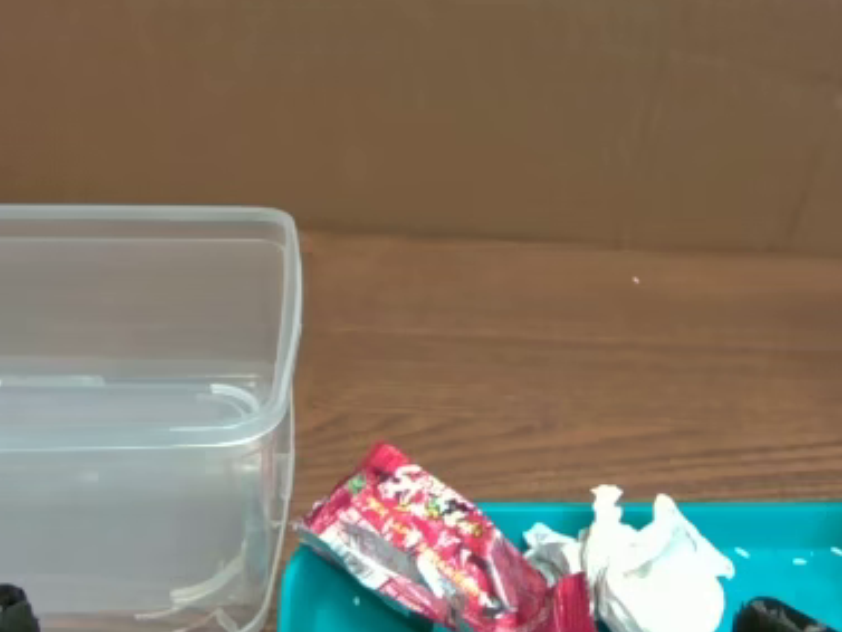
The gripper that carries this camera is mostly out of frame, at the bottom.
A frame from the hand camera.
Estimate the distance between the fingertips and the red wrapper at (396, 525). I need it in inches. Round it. 8 in.
